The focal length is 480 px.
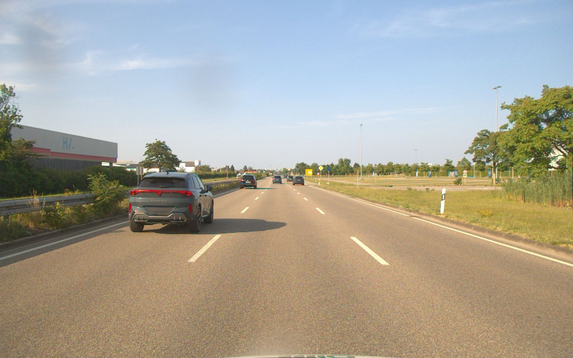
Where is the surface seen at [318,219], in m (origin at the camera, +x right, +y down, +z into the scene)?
(1.00, 1.51, 17.61)

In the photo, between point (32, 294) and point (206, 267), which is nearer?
point (32, 294)

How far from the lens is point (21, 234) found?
34.7 ft

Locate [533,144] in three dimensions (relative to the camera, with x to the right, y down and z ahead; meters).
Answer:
(19.25, -2.41, 38.35)

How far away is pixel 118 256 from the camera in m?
9.19

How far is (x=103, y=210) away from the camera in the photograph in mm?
15657

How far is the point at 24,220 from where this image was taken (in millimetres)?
12033

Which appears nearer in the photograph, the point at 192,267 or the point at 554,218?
the point at 192,267

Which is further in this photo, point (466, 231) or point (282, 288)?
point (466, 231)

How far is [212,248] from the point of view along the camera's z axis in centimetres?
1040

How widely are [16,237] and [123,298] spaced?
5.75 meters

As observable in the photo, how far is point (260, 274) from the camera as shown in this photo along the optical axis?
755 centimetres

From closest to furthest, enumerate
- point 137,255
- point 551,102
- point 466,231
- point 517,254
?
point 137,255, point 517,254, point 466,231, point 551,102

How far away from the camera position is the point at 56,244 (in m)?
10.6

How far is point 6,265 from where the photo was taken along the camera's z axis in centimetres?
821

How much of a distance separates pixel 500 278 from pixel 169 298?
16.8ft

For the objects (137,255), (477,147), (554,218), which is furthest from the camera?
(477,147)

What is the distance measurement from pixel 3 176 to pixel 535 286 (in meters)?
54.5

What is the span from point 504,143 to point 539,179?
10673 millimetres

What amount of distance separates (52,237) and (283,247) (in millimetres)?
5663

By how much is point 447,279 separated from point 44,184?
59.8 m

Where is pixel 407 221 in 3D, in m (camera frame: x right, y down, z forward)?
(4.22, 1.57, 17.54)

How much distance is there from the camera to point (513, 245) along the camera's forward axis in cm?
1142
